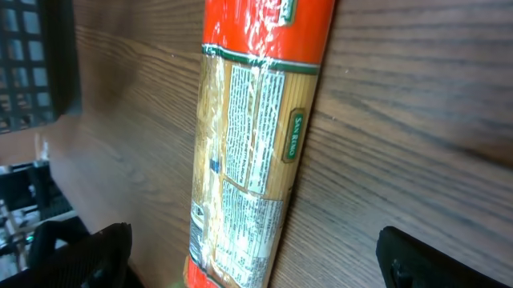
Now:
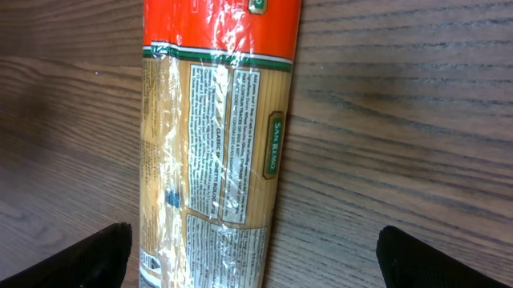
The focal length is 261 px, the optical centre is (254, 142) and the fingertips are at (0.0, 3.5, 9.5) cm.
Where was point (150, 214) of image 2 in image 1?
[199, 175]
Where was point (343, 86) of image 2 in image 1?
[363, 90]
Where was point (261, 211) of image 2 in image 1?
[279, 187]
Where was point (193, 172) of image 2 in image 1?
[229, 148]
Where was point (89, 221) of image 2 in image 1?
[162, 170]
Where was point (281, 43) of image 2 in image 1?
[307, 50]
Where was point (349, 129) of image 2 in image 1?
[364, 130]
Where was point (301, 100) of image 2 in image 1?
[326, 98]
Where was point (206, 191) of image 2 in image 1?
[237, 164]
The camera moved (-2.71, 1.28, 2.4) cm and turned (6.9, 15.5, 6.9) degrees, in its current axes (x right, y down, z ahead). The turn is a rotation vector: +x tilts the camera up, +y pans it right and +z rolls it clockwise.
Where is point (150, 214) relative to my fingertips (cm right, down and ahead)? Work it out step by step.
In image 1: (199, 175)
Lens distortion: small
Corrected for the turn = (199, 175) rotated by (-6.9, -15.5, -6.9) degrees = (123, 225)
Parallax in x = 123 - 150 = -27 px
Pixels from centre = 123 - 254 = -131 px
Depth = (focal length × move right - pixels from centre × move ahead) / parallax = (261 × (-2.71) - (-131) × 2.4) / (-27) = (-707.31 - (-314.4)) / (-27) = -392.91 / (-27) = 14.6 cm
Right of the camera = (x - centre x) × depth / focal length = (150 - 254) × 14.6 / 261 = -5.8 cm
Down from the camera = (y - centre y) × depth / focal length = (214 - 142) × 14.6 / 261 = 4.0 cm
Offset = (right, down, depth) - fingertips = (-5.8, 4.0, 14.6) - (0.0, 3.5, 9.5) = (-5.8, 0.5, 5.1) cm
Would closing now pinch that exact spot? no
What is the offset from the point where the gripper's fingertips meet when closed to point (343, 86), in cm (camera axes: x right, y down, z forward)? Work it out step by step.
In image 1: (363, 90)
Lens distortion: small
Corrected for the turn = (363, 90) rotated by (-6.9, -15.5, -6.9) degrees = (281, 117)
Parallax in x = 281 - 343 = -62 px
Pixels from centre = 281 - 254 = 27 px
Depth = (focal length × move right - pixels from centre × move ahead) / parallax = (261 × (-2.71) - 27 × 2.4) / (-62) = (-707.31 - 64.8) / (-62) = -772.11 / (-62) = 12.5 cm
Right of the camera = (x - centre x) × depth / focal length = (343 - 254) × 12.5 / 261 = 4.3 cm
Down from the camera = (y - centre y) × depth / focal length = (86 - 142) × 12.5 / 261 = -2.7 cm
Offset = (right, down, depth) - fingertips = (4.3, -2.7, 12.5) - (0.0, 3.5, 9.5) = (4.3, -6.2, 3.0) cm
Would closing now pinch that exact spot? no
